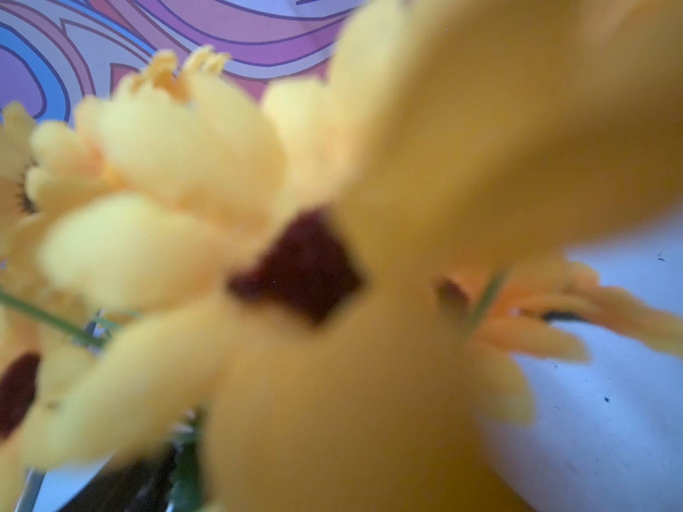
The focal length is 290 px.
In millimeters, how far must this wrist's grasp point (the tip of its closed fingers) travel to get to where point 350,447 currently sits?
53

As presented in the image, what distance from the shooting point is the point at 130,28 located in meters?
0.297

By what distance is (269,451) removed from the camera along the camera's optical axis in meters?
0.047

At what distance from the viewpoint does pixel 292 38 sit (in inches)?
14.60

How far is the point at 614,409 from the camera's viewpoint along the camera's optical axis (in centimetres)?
17.6

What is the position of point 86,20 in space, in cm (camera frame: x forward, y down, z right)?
(27.6, -24.2, -28.1)

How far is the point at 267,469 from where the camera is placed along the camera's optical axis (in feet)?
0.152

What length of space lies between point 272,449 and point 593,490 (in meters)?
0.175

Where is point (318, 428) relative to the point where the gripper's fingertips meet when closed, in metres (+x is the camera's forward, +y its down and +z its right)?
(-0.046, -0.023, 0.009)

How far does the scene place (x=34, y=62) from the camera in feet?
0.905

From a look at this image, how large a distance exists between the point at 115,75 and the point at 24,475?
0.414 meters

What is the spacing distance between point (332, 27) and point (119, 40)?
26.2 cm

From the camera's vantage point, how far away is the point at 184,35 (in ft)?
1.058

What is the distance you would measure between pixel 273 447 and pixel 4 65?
1.582 feet

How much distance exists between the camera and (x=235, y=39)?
0.347m

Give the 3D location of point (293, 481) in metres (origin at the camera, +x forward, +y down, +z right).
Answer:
(0.046, 0.034, -0.008)

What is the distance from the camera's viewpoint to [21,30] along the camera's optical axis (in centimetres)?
25.8

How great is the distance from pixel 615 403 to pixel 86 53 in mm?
540

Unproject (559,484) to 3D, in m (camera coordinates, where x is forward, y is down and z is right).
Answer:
(0.150, 0.099, 0.099)
